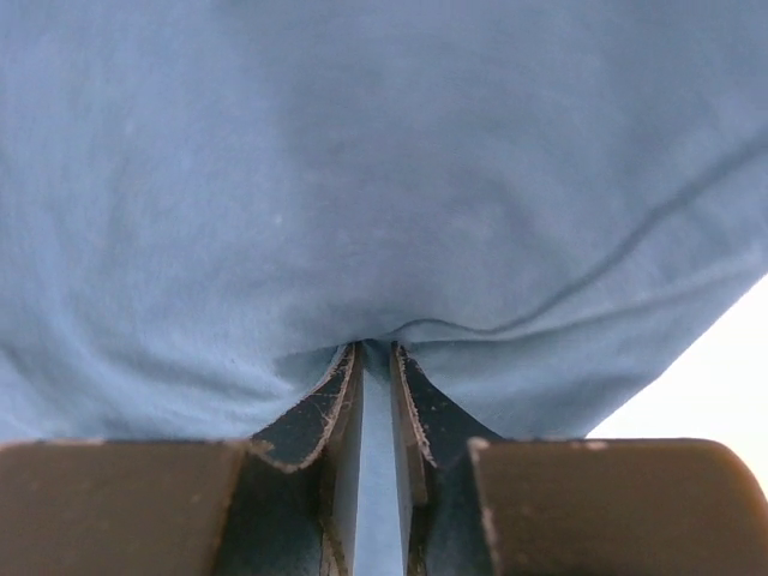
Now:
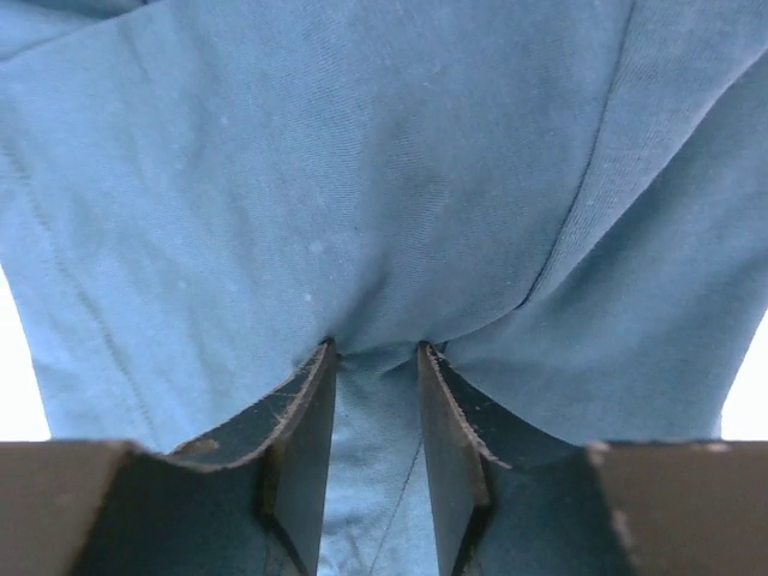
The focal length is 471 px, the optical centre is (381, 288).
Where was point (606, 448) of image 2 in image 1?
on the gripper
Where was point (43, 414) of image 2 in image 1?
out of view
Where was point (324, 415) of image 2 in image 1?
on the gripper
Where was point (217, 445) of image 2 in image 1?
on the gripper
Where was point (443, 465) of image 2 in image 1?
on the gripper
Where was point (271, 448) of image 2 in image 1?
on the gripper
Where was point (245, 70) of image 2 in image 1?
out of view
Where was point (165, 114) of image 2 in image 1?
out of view
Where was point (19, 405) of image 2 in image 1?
out of view
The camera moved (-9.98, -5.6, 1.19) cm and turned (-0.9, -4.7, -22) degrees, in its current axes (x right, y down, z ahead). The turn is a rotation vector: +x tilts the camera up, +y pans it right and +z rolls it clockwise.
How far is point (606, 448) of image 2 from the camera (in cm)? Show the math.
In image 1: it moves with the camera, so can't triangulate
Estimated depth ≈ 3.4 cm
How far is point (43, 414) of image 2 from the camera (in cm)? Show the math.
In image 1: out of view, so can't triangulate
Estimated depth ≈ 19.3 cm
